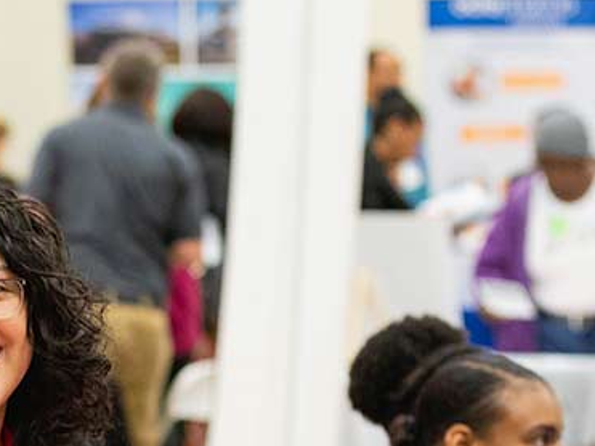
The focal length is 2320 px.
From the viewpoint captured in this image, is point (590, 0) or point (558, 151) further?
point (590, 0)

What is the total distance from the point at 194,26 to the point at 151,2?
27cm

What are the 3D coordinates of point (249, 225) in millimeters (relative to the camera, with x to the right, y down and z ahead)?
(-136, 7, 6546)

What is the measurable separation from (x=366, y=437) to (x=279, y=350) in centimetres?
70

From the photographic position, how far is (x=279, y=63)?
6550mm

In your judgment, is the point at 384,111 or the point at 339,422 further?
the point at 384,111

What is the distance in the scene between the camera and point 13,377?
2386mm

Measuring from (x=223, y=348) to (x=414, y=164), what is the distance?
4.97 metres

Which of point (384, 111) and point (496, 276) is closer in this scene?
point (496, 276)

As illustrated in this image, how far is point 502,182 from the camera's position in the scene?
12186mm

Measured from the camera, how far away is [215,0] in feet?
42.3

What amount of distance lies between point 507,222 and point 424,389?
4.85 m

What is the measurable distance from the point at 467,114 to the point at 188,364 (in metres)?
3.92

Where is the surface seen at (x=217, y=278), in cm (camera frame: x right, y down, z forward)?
(-30, 21, 884)

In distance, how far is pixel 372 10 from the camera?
13.9 meters

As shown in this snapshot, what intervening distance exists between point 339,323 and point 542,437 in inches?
135

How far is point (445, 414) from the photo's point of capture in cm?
330

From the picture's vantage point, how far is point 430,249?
742 centimetres

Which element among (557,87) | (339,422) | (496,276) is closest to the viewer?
(339,422)

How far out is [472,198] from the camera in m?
9.84

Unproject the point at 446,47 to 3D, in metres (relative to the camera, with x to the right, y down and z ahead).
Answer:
(0.76, -0.90, 12.12)

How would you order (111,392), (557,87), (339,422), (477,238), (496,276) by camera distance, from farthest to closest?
(557,87), (477,238), (496,276), (339,422), (111,392)

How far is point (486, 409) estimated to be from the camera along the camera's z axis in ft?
10.7
